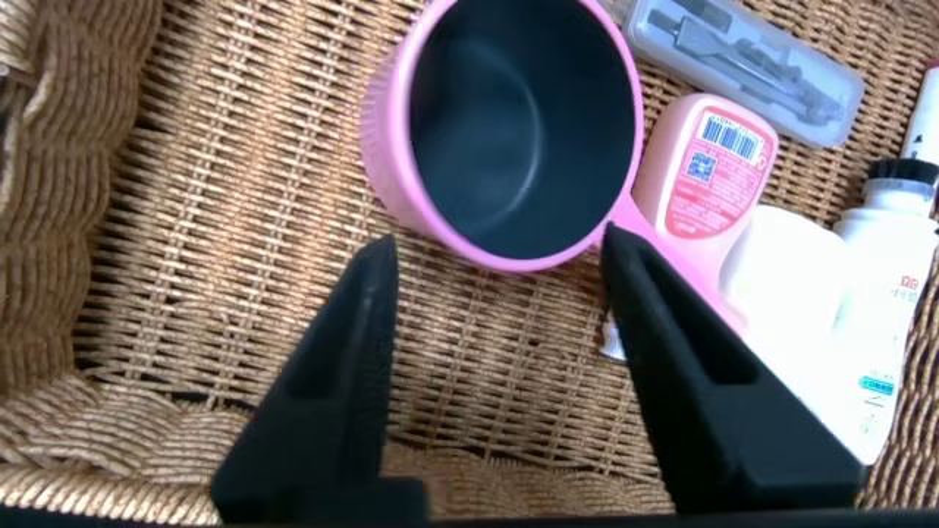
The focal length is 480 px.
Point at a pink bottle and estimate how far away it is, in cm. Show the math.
Position in the image: (712, 148)
Opposite edges: (667, 243), (736, 105)
Span in pixels = sqrt((736 - 667)^2 + (243 - 105)^2) = 154 px
Physical span ≈ 6.6 cm
Depth = focal length * physical span / span in pixels = 480 * 6.6 / 154 = 20.6 cm
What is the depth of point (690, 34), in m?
0.210
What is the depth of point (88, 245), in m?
0.167
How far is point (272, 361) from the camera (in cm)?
18.9
